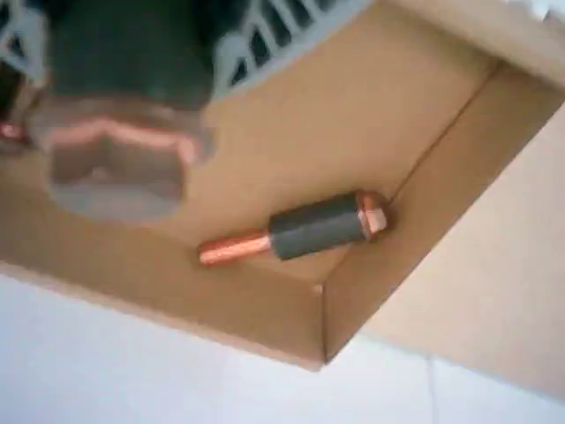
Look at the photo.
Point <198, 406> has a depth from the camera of 26.3cm.
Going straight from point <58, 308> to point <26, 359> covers 4.1cm.
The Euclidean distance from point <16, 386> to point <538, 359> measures 35.6cm.
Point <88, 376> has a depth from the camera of 27.9cm.
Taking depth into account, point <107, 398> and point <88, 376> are 2.3cm apart.
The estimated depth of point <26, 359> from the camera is 28.9cm.
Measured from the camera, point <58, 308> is 31.6cm away.
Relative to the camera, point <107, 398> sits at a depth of 26.8cm.
